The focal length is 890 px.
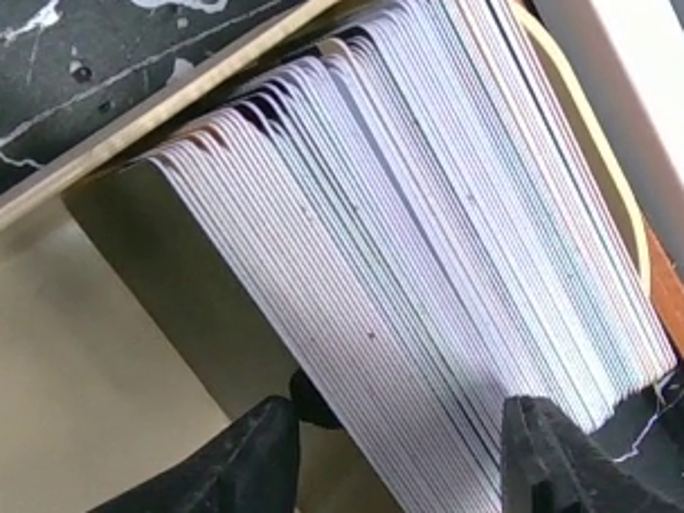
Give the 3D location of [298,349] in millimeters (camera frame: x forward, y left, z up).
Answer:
(136, 6, -14)

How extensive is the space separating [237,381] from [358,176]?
0.053 m

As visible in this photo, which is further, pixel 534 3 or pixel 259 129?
pixel 534 3

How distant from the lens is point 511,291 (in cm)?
15.0

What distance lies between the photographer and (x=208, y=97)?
0.147 meters

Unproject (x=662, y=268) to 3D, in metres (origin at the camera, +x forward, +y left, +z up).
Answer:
(0.201, -0.075, -0.003)

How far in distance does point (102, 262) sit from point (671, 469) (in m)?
0.169

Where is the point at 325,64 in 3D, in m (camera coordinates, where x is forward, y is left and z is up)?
(0.136, 0.002, 0.029)

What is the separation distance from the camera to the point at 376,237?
0.140 meters

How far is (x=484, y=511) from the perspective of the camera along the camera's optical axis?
0.153m

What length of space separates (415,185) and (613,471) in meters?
0.058

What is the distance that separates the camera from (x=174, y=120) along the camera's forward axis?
0.479 feet

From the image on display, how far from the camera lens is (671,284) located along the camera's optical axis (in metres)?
0.202

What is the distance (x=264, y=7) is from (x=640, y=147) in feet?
0.297

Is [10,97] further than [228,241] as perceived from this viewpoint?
Yes

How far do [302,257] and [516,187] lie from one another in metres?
0.040

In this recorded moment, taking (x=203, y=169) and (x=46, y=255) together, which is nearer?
(x=203, y=169)

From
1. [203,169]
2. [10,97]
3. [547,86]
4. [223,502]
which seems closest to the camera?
[223,502]

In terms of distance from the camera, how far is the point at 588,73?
0.201m

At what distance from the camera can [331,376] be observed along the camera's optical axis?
138 mm

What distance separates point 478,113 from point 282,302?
1.76 inches

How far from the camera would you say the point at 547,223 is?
152mm

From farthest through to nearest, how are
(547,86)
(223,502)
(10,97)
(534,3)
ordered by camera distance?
(534,3)
(10,97)
(547,86)
(223,502)
